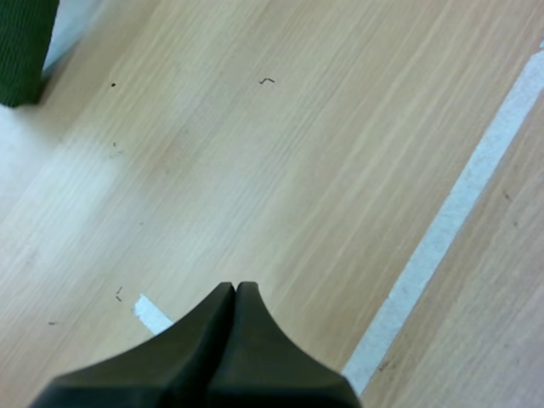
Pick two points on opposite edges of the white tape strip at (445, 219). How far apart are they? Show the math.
Physical span ≈ 1.2 cm
Edges: (437, 214), (460, 228)
Span in pixels = sqrt((460 - 437)^2 + (228 - 214)^2) = 27 px
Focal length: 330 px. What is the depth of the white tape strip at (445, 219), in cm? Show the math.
Distance = focal length * physical span / span in pixels = 330 * 1.2 / 27 = 14.7 cm
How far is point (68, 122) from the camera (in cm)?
24.1
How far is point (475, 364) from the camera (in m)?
0.14
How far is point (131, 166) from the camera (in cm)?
21.5
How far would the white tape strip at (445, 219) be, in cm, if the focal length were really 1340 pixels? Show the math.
Distance = focal length * physical span / span in pixels = 1340 * 1.2 / 27 = 59.6 cm
